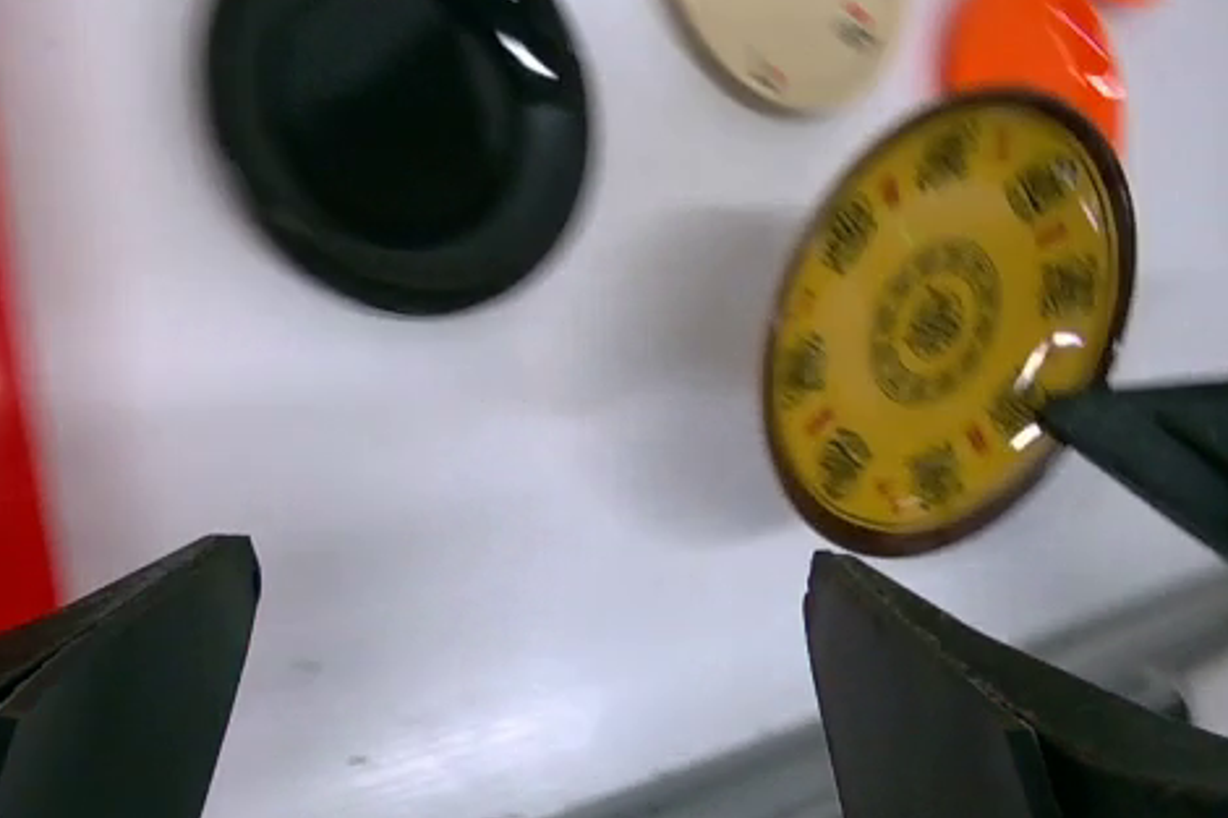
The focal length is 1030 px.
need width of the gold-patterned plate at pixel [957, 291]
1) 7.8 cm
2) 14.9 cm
2

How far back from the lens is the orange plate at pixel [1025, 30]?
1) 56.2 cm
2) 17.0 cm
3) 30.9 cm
1

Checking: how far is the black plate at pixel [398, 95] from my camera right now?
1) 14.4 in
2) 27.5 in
1

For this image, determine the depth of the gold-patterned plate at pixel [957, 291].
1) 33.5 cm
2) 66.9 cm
1

